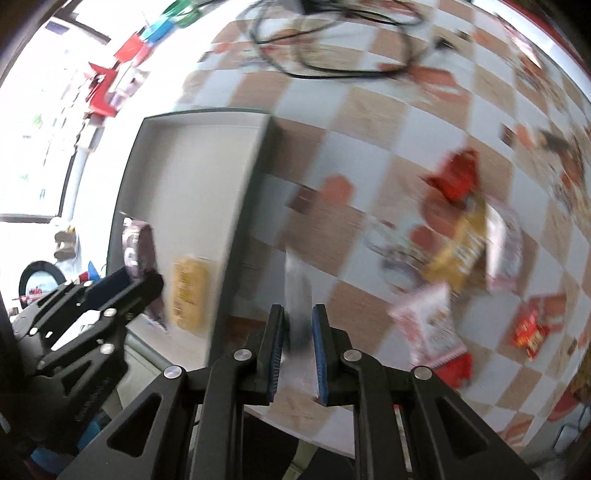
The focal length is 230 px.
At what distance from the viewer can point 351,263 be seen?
196mm

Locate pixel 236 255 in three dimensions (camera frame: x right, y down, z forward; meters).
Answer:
(-0.055, 0.014, 0.209)

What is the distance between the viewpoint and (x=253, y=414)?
220mm

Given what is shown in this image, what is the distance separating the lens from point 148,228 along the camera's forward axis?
130 millimetres

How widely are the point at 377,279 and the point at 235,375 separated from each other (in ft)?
0.513

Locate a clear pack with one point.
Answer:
(298, 288)

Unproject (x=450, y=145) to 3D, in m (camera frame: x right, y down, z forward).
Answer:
(0.147, -0.092, 0.169)

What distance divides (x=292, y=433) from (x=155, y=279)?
0.782ft

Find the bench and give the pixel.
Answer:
[370,121]

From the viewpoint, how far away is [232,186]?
0.225 metres

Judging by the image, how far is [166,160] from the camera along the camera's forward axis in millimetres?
254

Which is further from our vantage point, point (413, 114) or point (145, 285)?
point (413, 114)

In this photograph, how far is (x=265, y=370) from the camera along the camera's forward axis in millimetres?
68

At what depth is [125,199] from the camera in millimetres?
252

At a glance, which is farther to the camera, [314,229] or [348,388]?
[314,229]

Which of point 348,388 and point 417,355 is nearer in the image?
point 348,388

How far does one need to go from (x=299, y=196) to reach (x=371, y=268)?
92mm

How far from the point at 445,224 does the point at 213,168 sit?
0.240m

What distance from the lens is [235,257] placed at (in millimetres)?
206
